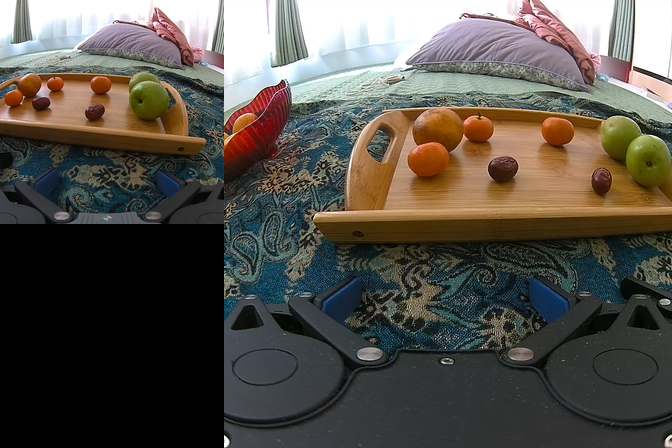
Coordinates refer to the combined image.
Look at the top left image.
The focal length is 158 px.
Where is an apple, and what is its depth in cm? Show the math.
Pixel: (149, 100)
Endpoints: (149, 80), (149, 120)
Apparent size = 120 - 80 = 40 px
True size ~ 5.4 cm
Distance from the camera = focal length * true size / apparent size = 158 * 5.4 / 40 = 21.3 cm
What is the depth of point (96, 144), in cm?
17.7
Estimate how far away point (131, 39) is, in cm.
80.2
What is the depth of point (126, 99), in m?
0.286
